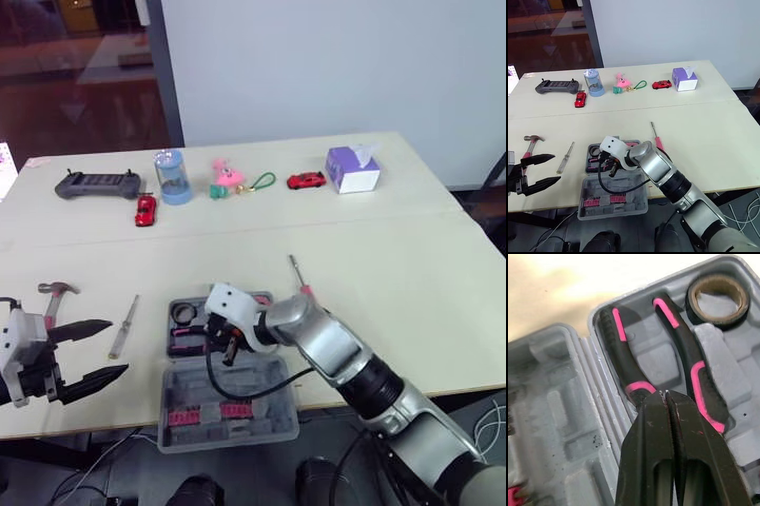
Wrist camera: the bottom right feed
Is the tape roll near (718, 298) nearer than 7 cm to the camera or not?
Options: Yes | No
No
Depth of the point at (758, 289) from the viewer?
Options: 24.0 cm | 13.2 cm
13.2 cm
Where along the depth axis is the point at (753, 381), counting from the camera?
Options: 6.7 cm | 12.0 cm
12.0 cm
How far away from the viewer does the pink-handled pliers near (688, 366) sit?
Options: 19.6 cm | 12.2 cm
12.2 cm
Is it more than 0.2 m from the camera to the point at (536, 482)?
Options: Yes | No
No
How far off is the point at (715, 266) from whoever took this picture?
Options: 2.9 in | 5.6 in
5.6 in
